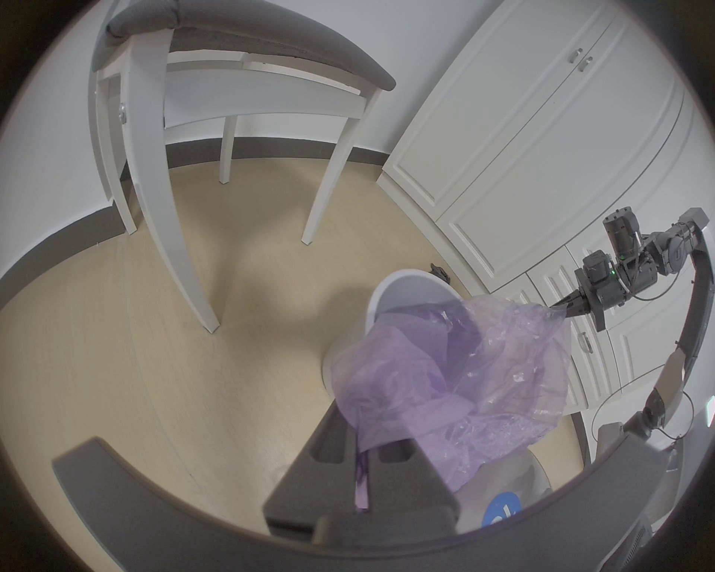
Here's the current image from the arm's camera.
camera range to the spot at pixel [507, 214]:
59 centimetres.
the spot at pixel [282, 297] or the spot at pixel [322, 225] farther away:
The spot at pixel [322, 225].
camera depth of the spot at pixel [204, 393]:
26 centimetres.
